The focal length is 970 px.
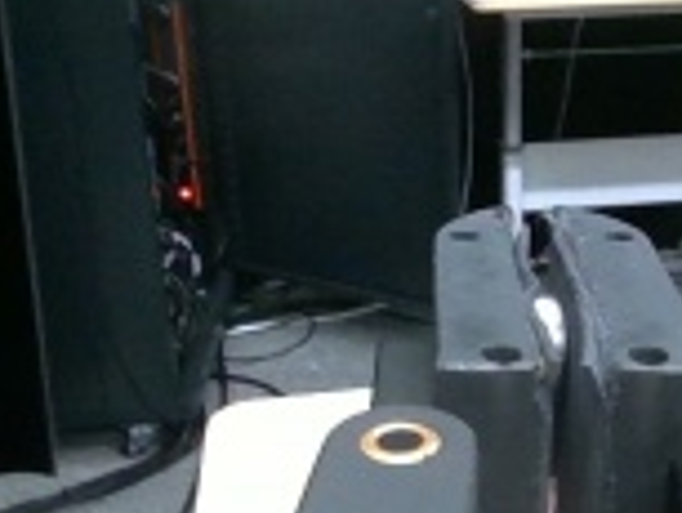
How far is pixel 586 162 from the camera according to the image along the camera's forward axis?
195.6cm

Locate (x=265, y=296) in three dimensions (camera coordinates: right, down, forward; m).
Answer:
(-0.164, 0.090, 2.224)

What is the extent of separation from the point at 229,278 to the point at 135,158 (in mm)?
650

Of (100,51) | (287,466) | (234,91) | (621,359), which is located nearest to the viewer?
(621,359)

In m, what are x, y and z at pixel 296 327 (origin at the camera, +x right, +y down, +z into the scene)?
(-0.089, 0.151, 2.091)

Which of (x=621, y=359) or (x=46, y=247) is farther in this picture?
(x=46, y=247)

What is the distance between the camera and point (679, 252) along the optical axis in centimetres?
233.4

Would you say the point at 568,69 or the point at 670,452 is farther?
the point at 568,69

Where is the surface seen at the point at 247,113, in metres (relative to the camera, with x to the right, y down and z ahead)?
(-0.185, -0.292, 1.999)

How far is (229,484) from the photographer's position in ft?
1.757

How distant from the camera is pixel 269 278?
2173 mm

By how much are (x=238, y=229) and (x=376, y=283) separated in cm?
36.1

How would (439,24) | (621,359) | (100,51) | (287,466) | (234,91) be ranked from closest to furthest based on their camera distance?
(621,359) → (287,466) → (100,51) → (439,24) → (234,91)

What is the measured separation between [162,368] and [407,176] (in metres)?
0.560

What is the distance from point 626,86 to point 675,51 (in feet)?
0.426

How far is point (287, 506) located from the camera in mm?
512

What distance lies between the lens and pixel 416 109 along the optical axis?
5.674 feet

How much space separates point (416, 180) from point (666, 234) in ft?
2.884

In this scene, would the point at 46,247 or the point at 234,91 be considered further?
the point at 234,91

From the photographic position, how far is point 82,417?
1.635 metres

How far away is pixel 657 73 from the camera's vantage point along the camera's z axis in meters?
2.085

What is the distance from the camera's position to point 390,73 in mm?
1738

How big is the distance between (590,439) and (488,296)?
18 mm
